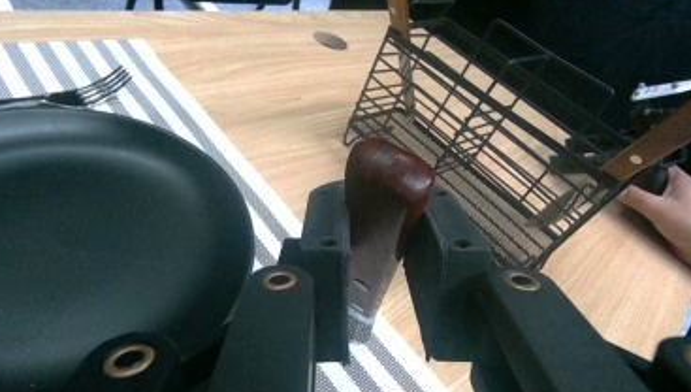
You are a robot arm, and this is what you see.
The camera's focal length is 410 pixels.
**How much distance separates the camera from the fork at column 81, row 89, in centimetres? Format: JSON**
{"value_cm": 33.2}

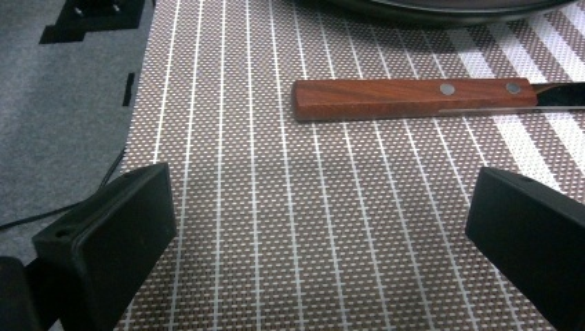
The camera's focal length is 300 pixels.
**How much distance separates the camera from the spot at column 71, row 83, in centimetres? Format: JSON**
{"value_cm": 99.6}

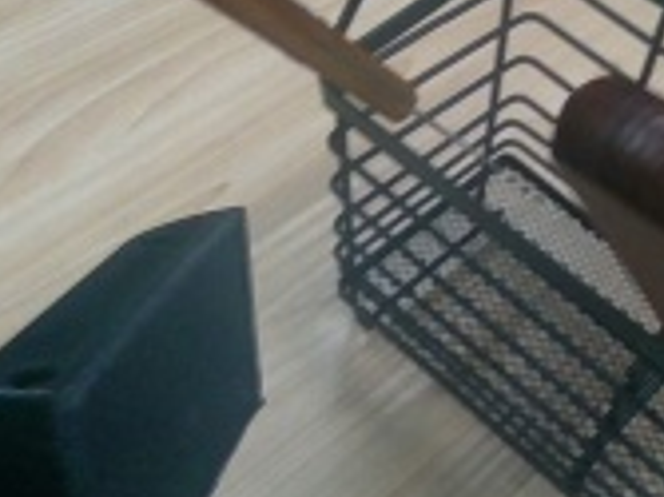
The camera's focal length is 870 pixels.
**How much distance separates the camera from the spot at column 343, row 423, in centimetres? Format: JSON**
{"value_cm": 28.1}

